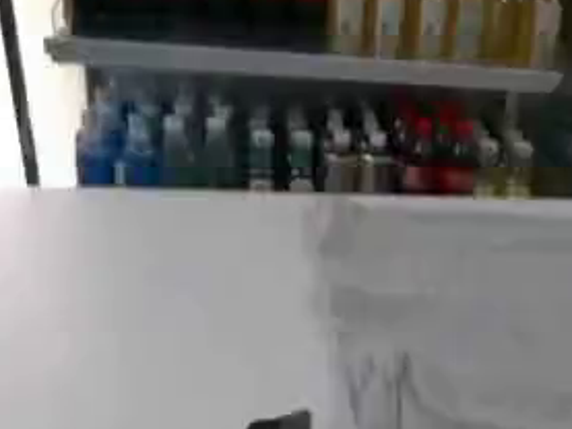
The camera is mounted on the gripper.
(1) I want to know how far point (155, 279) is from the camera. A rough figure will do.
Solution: 40cm
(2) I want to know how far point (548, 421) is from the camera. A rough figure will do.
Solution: 29cm
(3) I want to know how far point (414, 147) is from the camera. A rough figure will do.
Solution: 127cm
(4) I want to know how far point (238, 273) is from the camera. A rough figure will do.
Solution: 41cm
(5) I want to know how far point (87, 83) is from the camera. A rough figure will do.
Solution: 153cm
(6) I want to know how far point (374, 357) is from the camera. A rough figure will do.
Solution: 34cm
